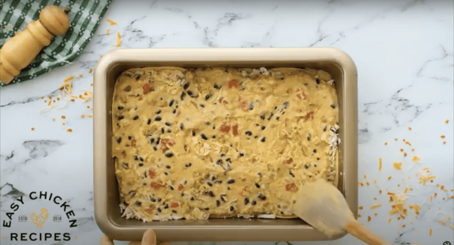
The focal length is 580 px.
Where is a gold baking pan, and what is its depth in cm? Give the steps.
Location: (233, 60)
Endpoints: (93, 163), (356, 115)
Size in the image = √((356 − 93)² + (163 − 115)²) = 267 px
Real size ≈ 35.9 cm
Distance = focal length × real size ÷ size in the image = 580 × 35.9 ÷ 267 = 78.0 cm
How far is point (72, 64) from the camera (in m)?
0.874
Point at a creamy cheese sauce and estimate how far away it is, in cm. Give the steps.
Location: (221, 140)
Endpoints: (114, 149), (335, 124)
Size in the image = √((335 − 114)² + (149 − 124)²) = 222 px
Real size ≈ 31.4 cm
Distance = focal length × real size ÷ size in the image = 580 × 31.4 ÷ 222 = 82.0 cm
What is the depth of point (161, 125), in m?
0.818
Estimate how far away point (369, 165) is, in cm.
88.0
